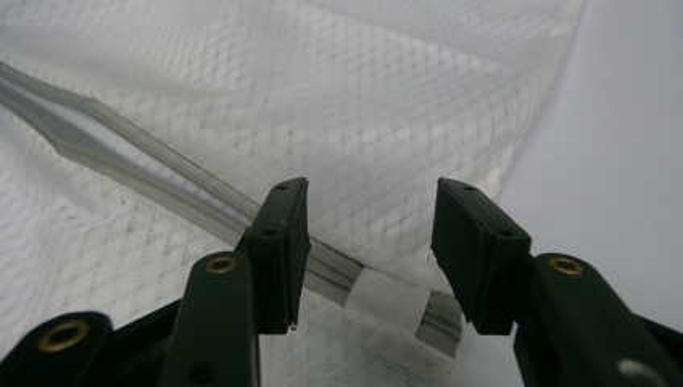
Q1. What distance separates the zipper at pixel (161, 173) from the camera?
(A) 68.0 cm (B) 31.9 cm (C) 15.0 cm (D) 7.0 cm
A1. (C)

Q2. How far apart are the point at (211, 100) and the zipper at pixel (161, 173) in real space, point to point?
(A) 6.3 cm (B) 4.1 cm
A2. (B)

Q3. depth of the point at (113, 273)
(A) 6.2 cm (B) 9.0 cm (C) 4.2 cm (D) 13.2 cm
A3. (D)

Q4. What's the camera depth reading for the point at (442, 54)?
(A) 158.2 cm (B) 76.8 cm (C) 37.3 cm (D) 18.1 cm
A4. (D)

